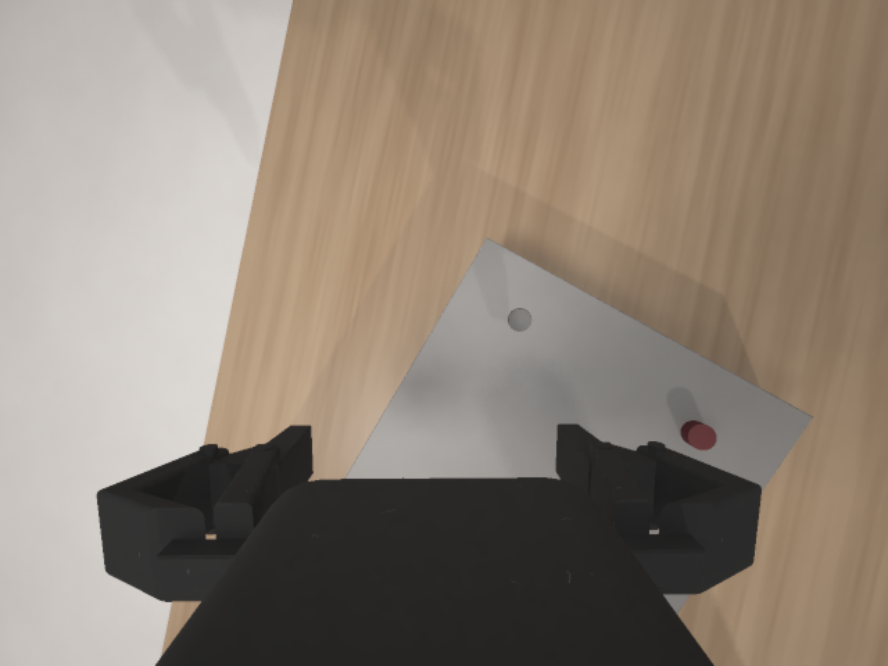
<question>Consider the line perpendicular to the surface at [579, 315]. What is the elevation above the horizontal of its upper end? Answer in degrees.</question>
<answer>90</answer>
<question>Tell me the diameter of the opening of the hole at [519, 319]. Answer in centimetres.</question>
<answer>1</answer>
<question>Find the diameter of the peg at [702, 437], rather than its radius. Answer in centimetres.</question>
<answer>1</answer>
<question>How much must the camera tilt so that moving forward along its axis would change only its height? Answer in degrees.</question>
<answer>11</answer>
